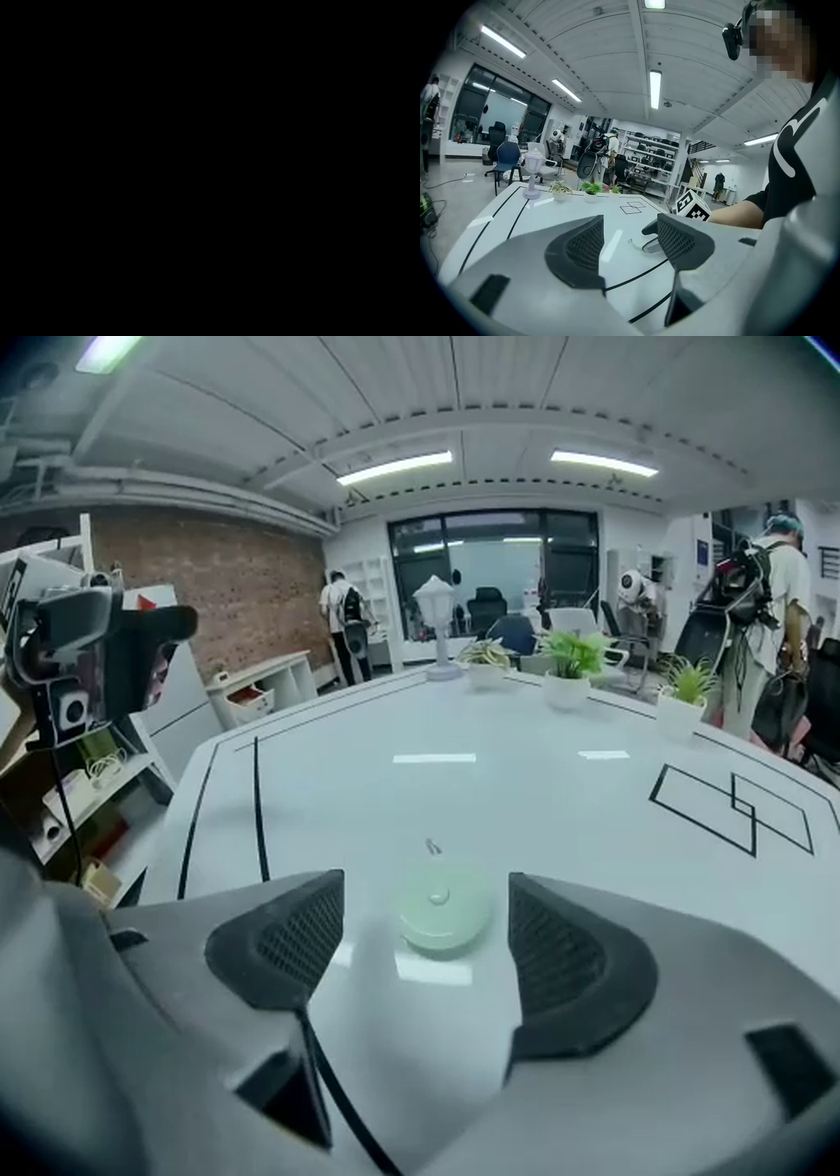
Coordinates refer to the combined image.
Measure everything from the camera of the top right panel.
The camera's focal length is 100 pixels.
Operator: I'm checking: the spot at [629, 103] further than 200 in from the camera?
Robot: No
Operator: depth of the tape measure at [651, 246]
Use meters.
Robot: Depth: 0.209 m.
